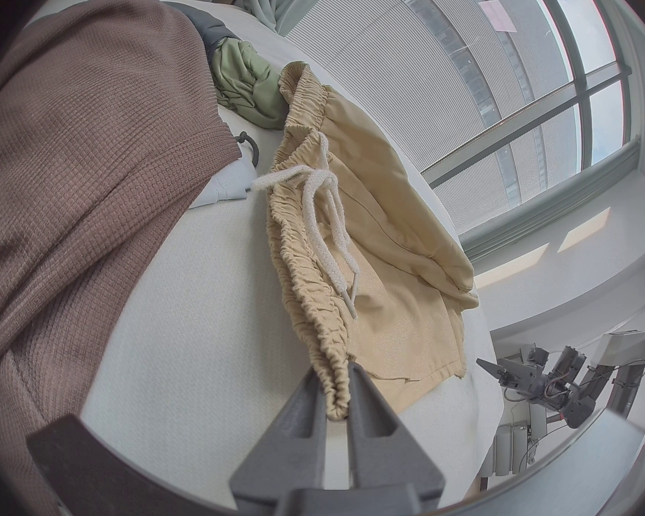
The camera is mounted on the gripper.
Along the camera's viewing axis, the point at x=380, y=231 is 0.191m out.
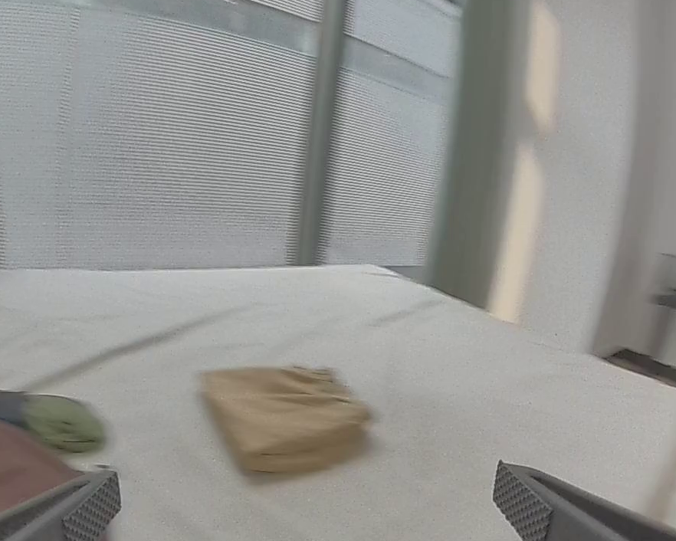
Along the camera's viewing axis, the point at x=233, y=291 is 1.269m out.
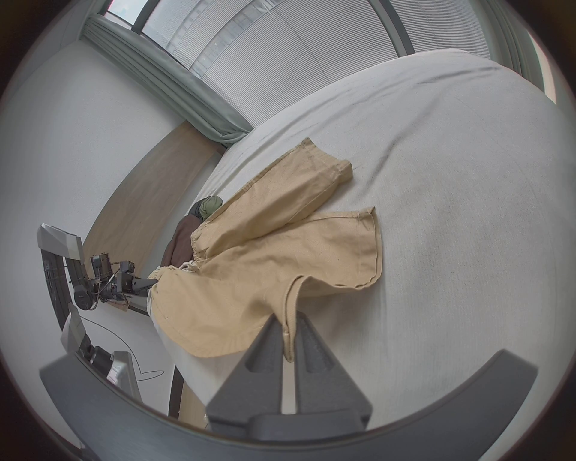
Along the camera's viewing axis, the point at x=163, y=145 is 0.873m out.
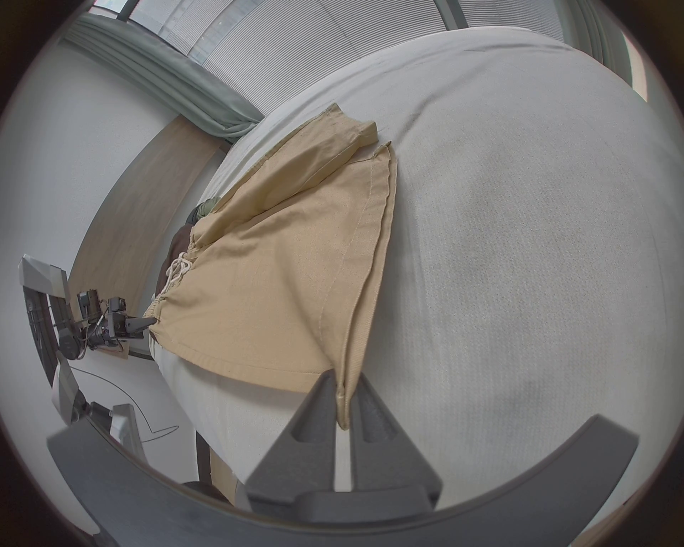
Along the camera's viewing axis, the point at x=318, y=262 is 0.149m out.
